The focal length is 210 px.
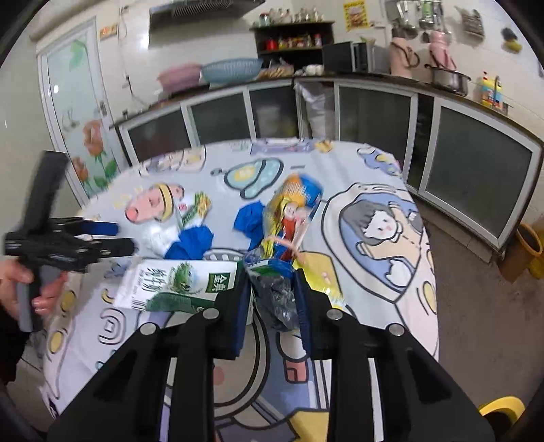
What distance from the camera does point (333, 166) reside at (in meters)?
0.427

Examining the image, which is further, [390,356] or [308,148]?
[308,148]

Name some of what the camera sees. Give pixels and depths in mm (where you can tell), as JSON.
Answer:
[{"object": "carton", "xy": [177, 282], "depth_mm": 217}, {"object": "yellow stool", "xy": [503, 408]}, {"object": "colourful crinkled snack bag", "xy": [289, 218]}]

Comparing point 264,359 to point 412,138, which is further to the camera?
point 412,138

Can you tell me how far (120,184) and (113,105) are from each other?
1.494 metres

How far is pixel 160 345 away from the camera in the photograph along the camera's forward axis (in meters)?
0.063

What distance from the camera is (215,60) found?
59.70 inches

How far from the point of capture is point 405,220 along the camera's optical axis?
28.5 cm

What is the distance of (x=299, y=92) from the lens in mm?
1441

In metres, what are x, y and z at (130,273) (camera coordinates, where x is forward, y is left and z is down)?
(0.213, 0.177, 0.066)

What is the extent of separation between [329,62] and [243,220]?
1673mm

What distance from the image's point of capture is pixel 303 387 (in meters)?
0.136

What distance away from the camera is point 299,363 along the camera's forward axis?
0.156m

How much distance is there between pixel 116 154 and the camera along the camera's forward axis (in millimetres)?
1522

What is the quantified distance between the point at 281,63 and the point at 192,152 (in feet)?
4.683

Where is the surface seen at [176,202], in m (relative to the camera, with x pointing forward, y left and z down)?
(0.391, 0.192, -0.039)

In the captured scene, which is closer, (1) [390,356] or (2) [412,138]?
(1) [390,356]

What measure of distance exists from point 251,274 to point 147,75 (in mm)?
2056
